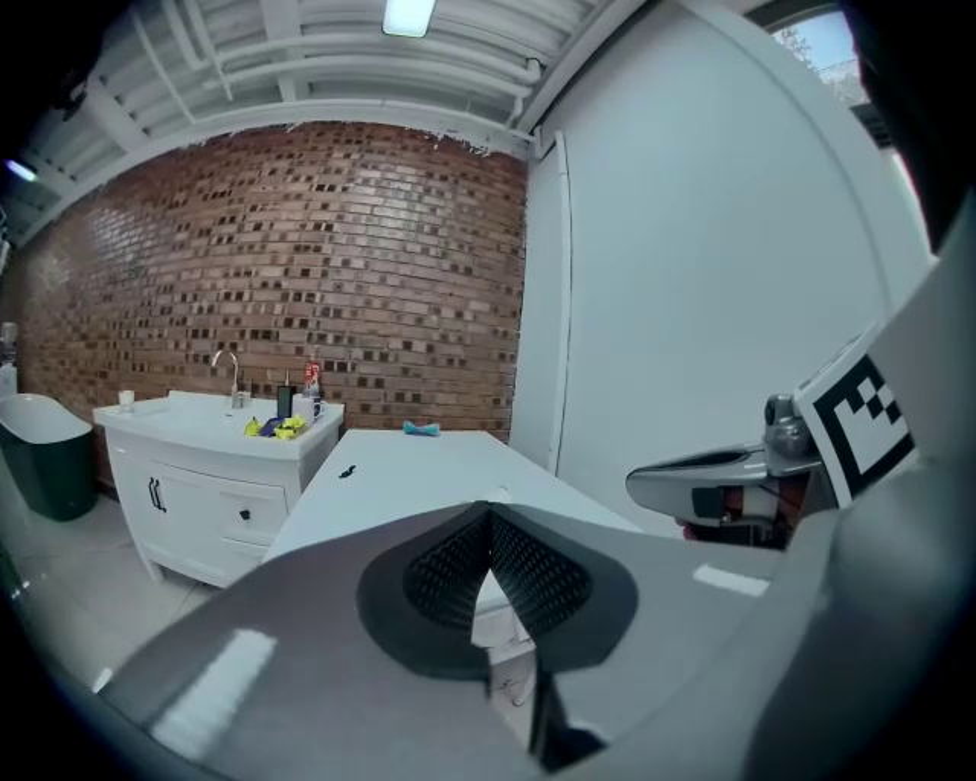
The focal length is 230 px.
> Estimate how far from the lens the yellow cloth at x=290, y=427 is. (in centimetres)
55.7 cm
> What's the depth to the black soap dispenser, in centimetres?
76.3 cm
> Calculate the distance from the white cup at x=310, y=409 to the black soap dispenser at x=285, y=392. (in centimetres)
16.2 cm
